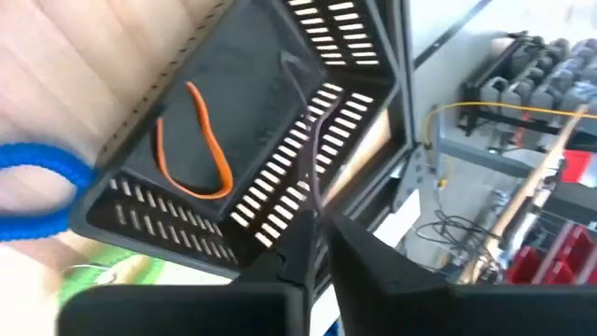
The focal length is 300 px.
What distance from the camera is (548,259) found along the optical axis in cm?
287.9

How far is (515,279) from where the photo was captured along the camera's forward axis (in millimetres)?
2890

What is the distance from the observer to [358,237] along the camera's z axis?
83mm

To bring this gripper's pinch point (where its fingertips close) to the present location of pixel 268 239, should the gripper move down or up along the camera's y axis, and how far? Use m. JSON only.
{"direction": "down", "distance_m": 0.024}

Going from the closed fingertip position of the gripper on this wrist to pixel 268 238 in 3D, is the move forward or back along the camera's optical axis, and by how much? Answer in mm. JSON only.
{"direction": "forward", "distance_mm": 77}

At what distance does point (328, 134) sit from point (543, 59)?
284.3 cm

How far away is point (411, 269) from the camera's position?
0.07m

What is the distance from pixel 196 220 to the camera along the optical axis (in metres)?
0.17

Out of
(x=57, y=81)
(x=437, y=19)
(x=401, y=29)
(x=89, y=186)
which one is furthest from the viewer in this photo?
(x=437, y=19)

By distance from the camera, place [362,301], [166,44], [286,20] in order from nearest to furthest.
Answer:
[362,301]
[166,44]
[286,20]

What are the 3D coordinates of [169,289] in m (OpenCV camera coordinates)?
(-0.015, 0.014, 0.035)

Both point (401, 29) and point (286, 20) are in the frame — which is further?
point (401, 29)

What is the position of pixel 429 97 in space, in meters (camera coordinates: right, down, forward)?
(0.882, -0.479, 1.994)

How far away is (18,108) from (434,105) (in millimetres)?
2259

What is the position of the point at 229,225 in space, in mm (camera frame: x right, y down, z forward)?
(-42, 36, 194)

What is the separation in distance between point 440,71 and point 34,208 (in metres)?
2.23

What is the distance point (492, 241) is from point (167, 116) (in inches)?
60.75

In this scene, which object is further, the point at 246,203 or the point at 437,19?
the point at 437,19

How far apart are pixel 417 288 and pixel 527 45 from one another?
3.12 m

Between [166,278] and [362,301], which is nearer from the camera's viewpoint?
[362,301]

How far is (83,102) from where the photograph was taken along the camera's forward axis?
0.433 feet

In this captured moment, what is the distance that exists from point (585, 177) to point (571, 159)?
0.18m

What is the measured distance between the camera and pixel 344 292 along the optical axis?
88 mm

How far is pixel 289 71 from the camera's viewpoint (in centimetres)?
19.6

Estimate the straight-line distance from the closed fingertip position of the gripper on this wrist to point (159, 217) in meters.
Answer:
0.08

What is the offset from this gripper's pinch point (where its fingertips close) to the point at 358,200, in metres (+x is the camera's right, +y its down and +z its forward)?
(0.047, 0.009, 0.171)

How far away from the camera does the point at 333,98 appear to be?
0.21m
